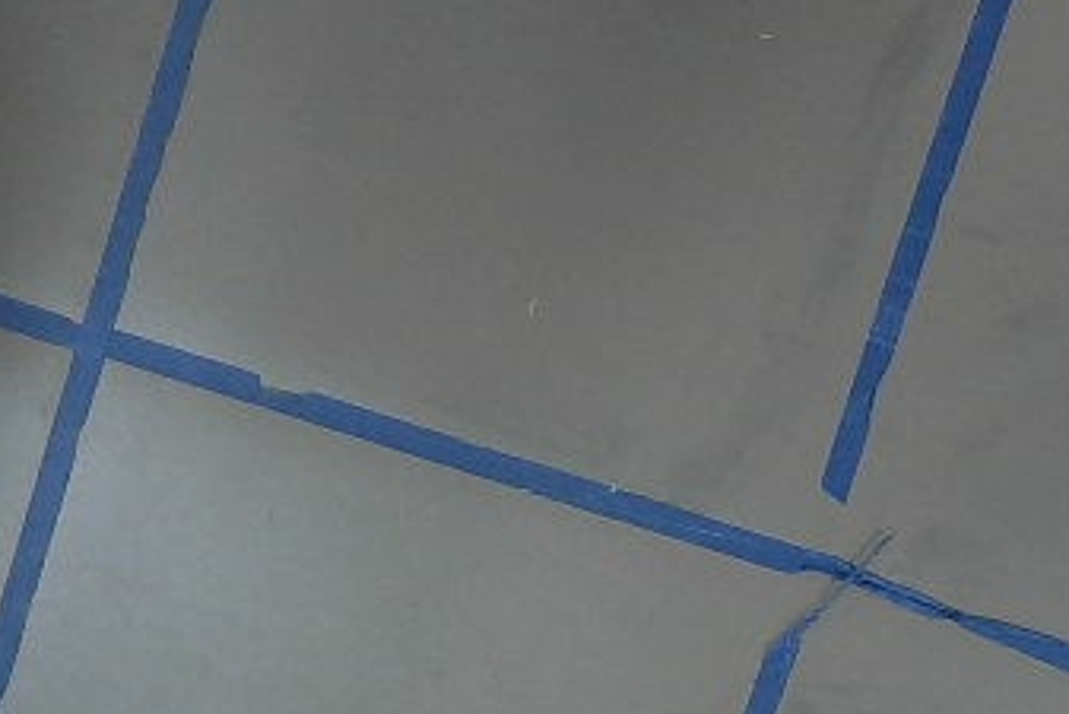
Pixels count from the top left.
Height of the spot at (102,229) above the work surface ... 0.0 centimeters
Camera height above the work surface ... 47.9 centimeters
